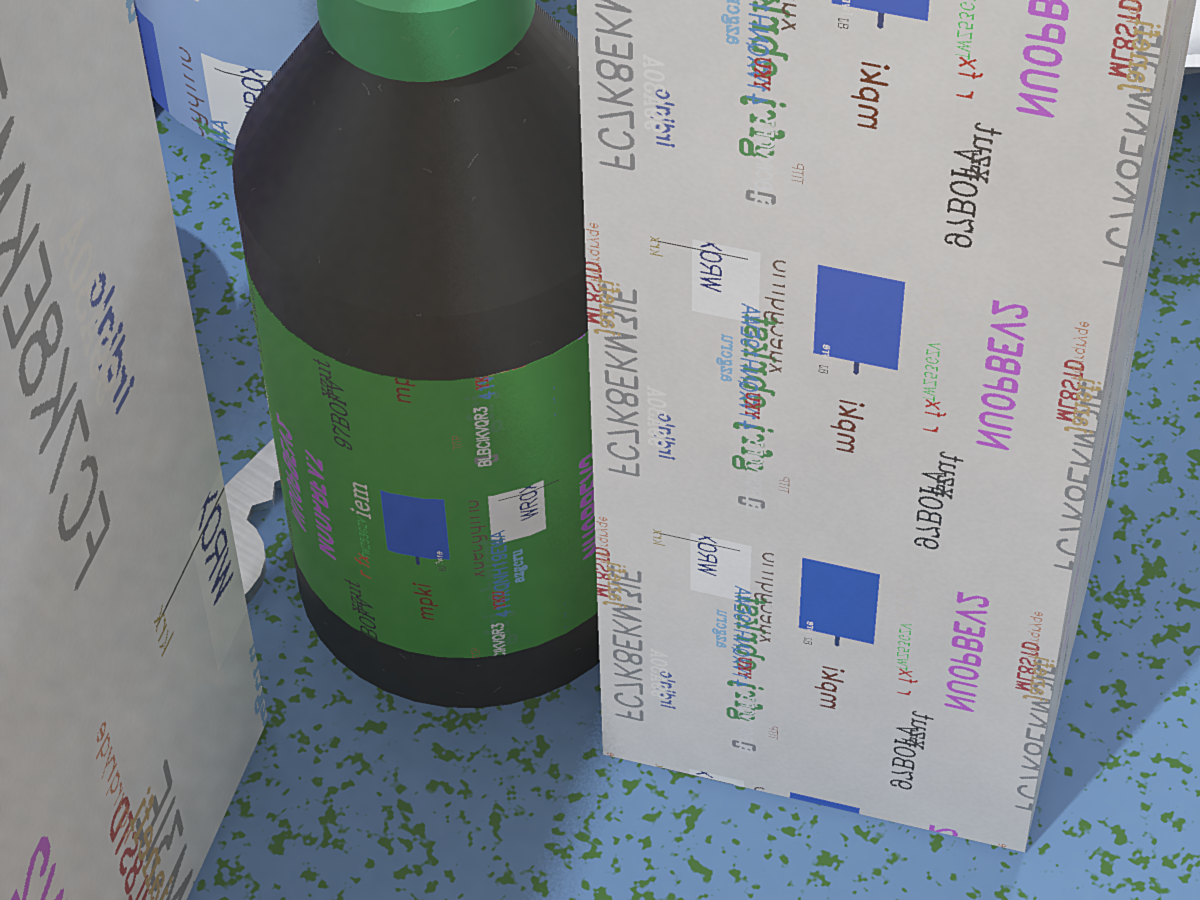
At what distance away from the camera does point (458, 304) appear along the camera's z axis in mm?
447

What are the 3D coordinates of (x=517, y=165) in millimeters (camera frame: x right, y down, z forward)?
(-11, -39, 443)

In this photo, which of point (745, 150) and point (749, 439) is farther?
point (749, 439)

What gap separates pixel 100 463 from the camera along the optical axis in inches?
16.63

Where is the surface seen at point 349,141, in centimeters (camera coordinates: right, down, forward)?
(-3.4, -4.2, 44.1)

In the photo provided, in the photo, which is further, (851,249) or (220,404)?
(220,404)

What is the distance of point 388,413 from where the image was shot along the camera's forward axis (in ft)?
1.530

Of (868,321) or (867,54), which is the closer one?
(867,54)

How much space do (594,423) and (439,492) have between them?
0.039 metres

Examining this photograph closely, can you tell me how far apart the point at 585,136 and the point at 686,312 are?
33 mm

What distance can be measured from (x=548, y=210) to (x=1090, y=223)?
0.287ft

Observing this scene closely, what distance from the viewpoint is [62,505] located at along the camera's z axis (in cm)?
41.3

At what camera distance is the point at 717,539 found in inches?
18.27

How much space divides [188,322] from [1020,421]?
0.115 metres

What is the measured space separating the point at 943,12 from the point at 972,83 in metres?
0.011

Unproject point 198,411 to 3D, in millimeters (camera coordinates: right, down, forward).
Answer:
(-57, -5, 456)

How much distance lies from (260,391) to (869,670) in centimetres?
14.1

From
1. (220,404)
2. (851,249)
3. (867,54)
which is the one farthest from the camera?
(220,404)

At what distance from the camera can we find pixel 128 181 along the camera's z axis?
0.408 meters

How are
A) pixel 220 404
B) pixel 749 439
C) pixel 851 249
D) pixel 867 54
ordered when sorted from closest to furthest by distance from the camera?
pixel 867 54 → pixel 851 249 → pixel 749 439 → pixel 220 404

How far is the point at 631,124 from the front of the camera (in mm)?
400

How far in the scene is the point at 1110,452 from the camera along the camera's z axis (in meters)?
0.507

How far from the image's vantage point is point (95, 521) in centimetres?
42.6
